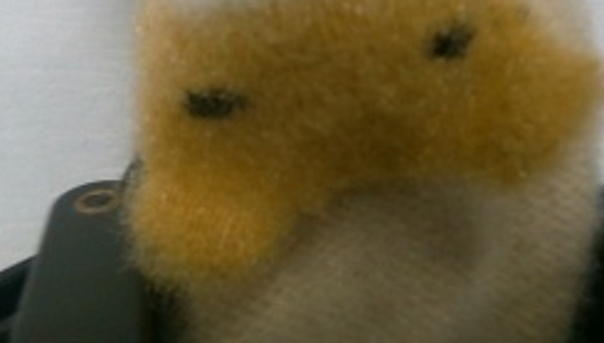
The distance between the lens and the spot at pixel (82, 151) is 11.3 cm.
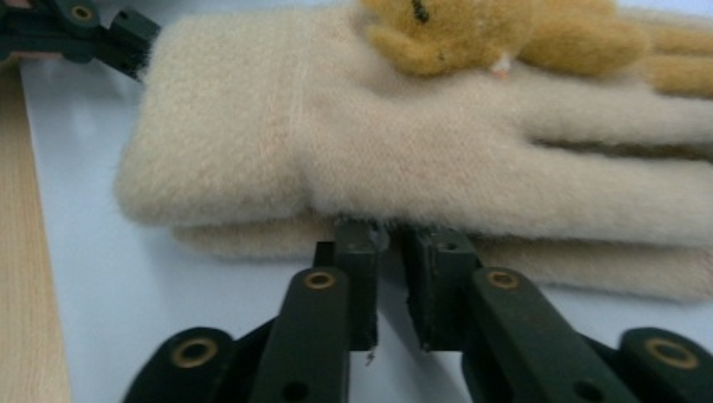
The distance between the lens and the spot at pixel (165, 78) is 9.1 cm.
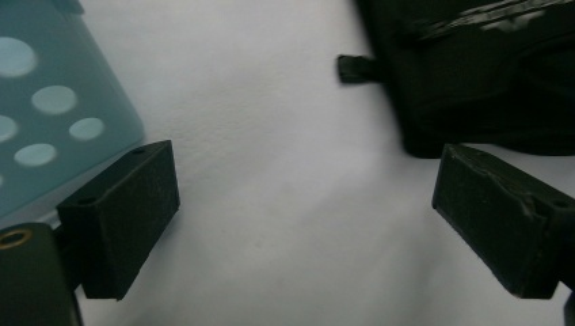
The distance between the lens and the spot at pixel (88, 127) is 9.0 cm.
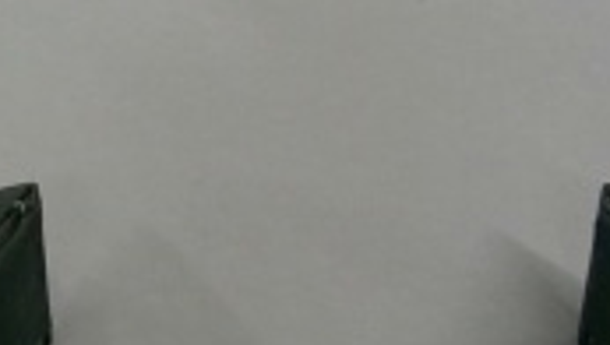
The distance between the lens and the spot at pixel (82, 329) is 10.8 cm.
